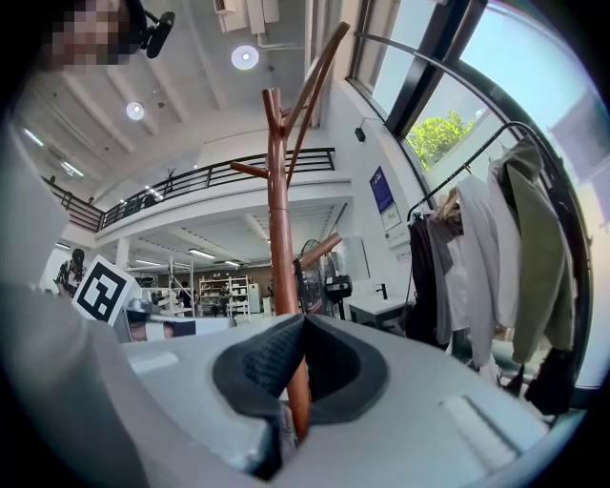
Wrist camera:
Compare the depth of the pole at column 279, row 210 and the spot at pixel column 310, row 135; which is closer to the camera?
the pole at column 279, row 210
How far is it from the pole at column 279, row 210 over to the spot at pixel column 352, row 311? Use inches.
69.0 in
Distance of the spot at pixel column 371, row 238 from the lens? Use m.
1.795 m
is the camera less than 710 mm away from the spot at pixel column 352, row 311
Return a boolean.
false
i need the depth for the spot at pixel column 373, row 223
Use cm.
169.3 cm
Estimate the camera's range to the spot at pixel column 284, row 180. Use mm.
224 mm
